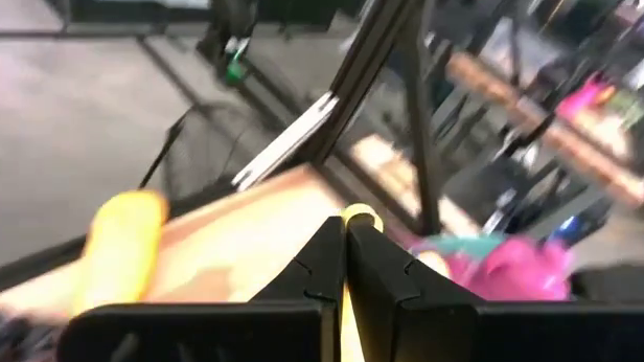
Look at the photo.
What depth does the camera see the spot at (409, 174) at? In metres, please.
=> 0.556m
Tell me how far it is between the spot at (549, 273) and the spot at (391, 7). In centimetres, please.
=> 27.0cm
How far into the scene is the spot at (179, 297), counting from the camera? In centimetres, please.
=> 28.7cm
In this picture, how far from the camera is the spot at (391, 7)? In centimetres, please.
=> 33.4cm
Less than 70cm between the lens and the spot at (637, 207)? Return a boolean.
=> false
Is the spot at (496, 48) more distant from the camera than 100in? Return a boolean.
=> false
